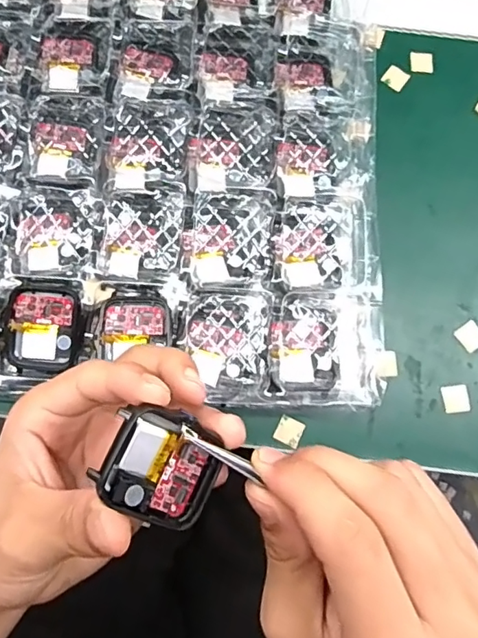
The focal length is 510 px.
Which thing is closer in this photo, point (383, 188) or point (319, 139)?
point (319, 139)

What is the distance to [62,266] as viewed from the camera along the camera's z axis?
0.275 metres

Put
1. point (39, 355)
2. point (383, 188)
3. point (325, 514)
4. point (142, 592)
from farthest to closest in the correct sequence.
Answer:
point (142, 592), point (383, 188), point (39, 355), point (325, 514)

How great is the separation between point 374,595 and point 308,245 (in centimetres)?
17.1

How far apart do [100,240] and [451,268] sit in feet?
0.745

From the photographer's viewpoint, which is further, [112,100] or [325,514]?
[112,100]

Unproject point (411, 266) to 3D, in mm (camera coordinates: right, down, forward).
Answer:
(111, -36, 345)

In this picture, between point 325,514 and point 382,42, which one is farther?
point 382,42

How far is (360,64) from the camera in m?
0.297

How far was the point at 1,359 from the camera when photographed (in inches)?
10.38

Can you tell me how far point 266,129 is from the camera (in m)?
0.288

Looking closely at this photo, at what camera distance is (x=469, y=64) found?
1.198 ft

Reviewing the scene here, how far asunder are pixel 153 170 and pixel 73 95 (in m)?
0.072

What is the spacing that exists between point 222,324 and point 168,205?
0.072 metres

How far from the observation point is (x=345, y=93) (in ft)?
0.981

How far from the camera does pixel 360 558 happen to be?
0.174 m

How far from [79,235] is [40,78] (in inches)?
4.01

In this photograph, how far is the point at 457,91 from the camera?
1.191 feet

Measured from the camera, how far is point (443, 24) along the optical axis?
0.365 metres

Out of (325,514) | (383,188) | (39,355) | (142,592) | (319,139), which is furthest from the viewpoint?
(142,592)

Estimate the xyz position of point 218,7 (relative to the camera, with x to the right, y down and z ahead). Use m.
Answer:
(-0.013, -0.200, 0.306)

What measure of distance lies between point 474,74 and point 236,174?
0.209 metres

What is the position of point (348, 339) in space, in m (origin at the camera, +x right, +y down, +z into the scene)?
(0.057, 0.009, 0.284)
